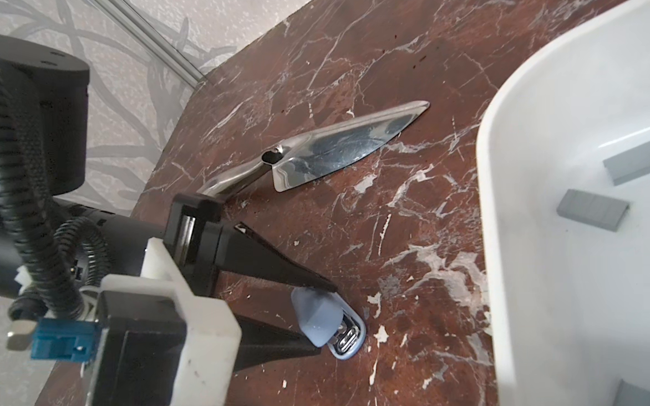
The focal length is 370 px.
the point at [22, 392] distance from viewpoint: 59.3 cm
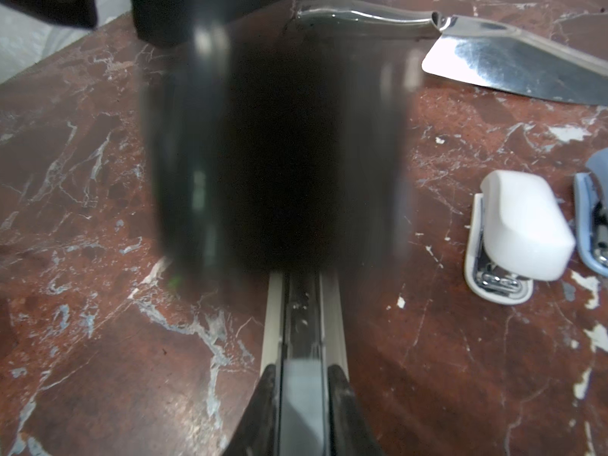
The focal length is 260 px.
the point at [550, 59] distance from viewpoint: 18.6 cm
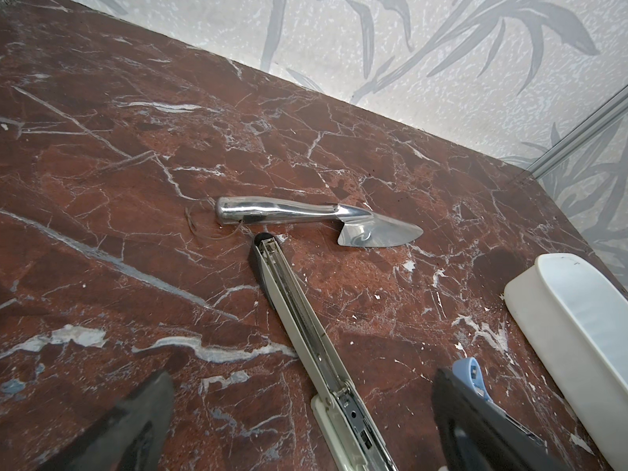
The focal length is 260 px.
the point at [115, 212] distance from viewpoint: 23.3 cm
